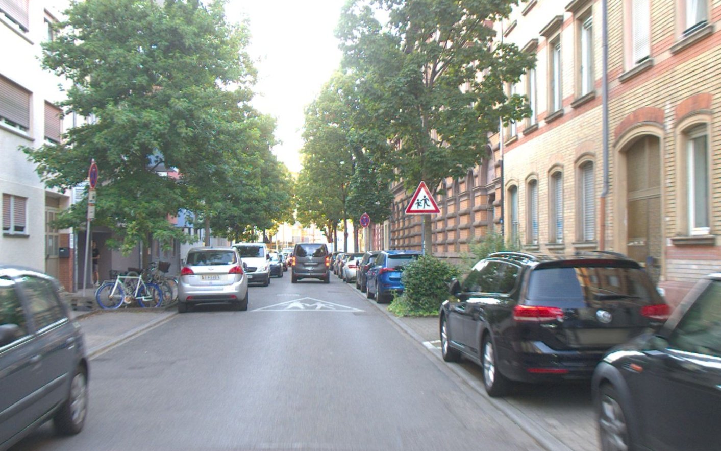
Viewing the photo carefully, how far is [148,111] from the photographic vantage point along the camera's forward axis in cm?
2266

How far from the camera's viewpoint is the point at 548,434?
7.07 metres

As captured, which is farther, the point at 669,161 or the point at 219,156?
the point at 219,156

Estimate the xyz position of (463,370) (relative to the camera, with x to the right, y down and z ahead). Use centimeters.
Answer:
(133, 179, 1068)

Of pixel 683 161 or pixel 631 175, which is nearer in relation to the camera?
pixel 683 161

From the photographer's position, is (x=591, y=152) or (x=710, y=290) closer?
(x=710, y=290)

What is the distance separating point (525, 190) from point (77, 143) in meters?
13.5

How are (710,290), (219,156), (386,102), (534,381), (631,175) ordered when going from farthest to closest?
(219,156) → (386,102) → (631,175) → (534,381) → (710,290)

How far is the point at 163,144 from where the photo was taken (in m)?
20.5

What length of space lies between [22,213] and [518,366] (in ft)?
62.8

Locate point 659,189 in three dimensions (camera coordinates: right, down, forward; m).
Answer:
(5.92, -0.67, 16.55)

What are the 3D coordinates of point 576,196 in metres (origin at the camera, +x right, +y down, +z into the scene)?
(5.44, -0.69, 21.01)

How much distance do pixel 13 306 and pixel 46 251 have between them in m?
21.8

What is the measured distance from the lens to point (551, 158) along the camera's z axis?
23.2 m

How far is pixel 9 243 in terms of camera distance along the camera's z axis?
22171 mm

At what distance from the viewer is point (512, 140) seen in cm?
2724

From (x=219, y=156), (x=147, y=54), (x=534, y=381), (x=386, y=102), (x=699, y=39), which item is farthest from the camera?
(x=219, y=156)

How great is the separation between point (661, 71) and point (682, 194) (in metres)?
2.43

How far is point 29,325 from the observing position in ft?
19.0

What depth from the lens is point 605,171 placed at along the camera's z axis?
1889 centimetres

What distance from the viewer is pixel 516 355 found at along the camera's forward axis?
25.8 feet

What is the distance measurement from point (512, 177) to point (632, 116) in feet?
33.1

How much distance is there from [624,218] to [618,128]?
6.11ft
